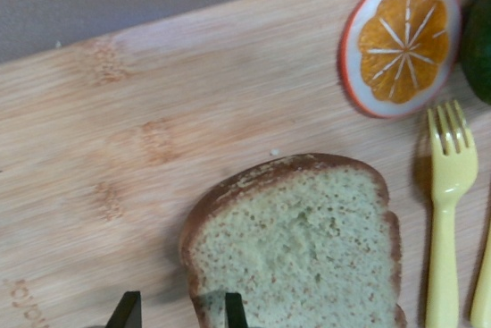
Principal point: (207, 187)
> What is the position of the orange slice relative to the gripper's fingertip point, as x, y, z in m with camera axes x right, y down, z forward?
(0.094, -0.124, -0.016)
